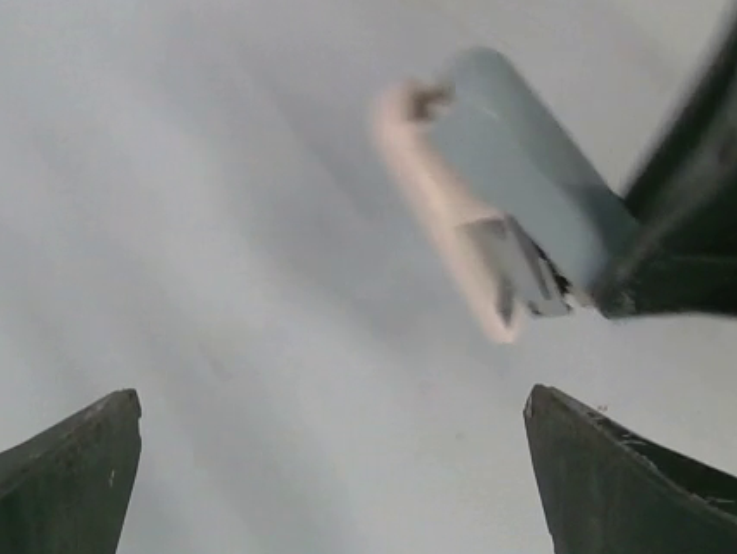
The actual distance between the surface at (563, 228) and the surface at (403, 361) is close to 5.1 inches.
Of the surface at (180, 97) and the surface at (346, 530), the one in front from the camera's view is the surface at (346, 530).
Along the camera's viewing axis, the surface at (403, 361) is 12.0 inches out.
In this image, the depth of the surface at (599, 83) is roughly 12.7 inches.
